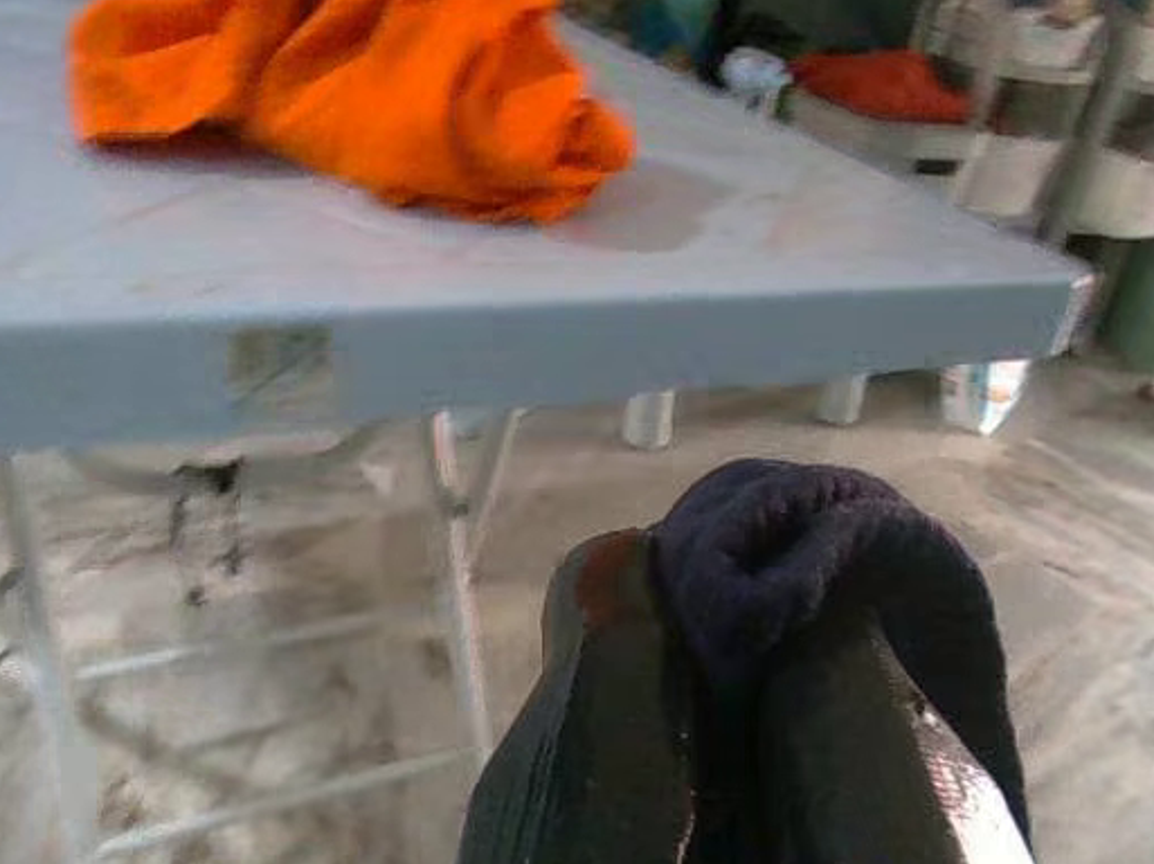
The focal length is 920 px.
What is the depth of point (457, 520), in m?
0.84
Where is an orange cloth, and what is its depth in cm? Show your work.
Location: (428, 97)
Edge pixels: (73, 106), (603, 106)
Span in the image = 603 - 73 = 530 px
True span ≈ 21.4 cm
Distance from the camera = focal length · true span / span in the image = 920 · 21.4 / 530 = 37.1 cm
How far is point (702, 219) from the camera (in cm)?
42.7
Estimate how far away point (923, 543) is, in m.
0.08
